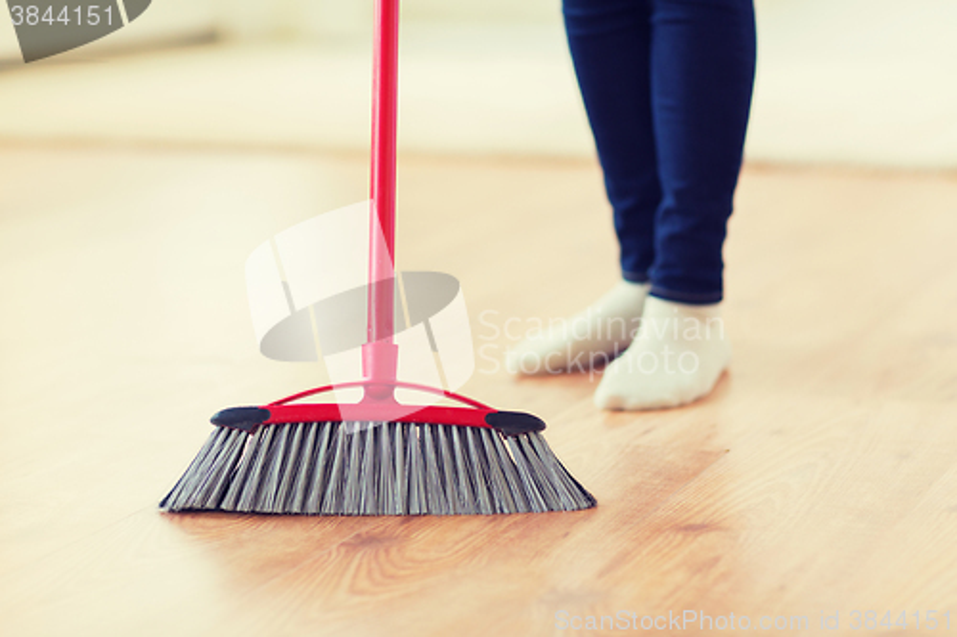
### The broom bristle at (376,473) — how long is it? Tell me briefly.
It comes to about 35 centimetres.

### Estimate how far from the lens the broom bristle at (376,473) is. Tell me briefly.
141 centimetres, roughly.

### check: width of the white sock at (668,358) < 20 centimetres? Write 1 for yes and 0 for no.
1

### Depth estimate for the jeans hem at (686,297), please. Tell me briefly.
Its depth is about 171 centimetres.

### Depth estimate for the white sock at (668,358), please. Tell me briefly.
170 centimetres or so.

